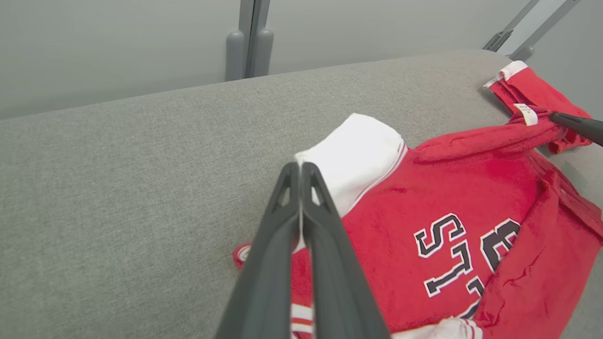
In terms of distance to the camera, between the surface at (381, 16) and the surface at (345, 81) the larger belongs to the surface at (381, 16).
In terms of distance to the camera, between the surface at (264, 44) and the surface at (518, 258) the larger belongs to the surface at (264, 44).
In terms of distance to the camera, between the surface at (309, 40) and the surface at (445, 230) the larger belongs to the surface at (309, 40).
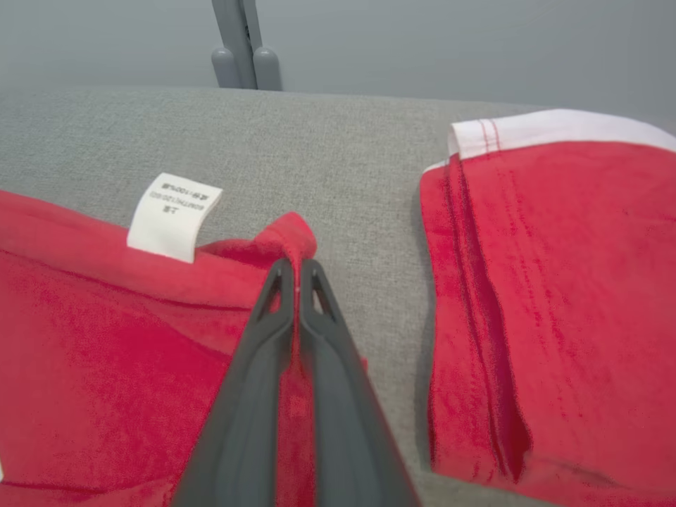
In terms of distance to the camera, between the surface at (474, 137) and the surface at (375, 102) the larger belongs to the surface at (375, 102).
In terms of distance to the camera, between the surface at (581, 229) and the surface at (629, 89) the larger belongs to the surface at (629, 89).
In terms of distance to the camera, between the surface at (154, 48) and the surface at (386, 282) the larger belongs to the surface at (154, 48).
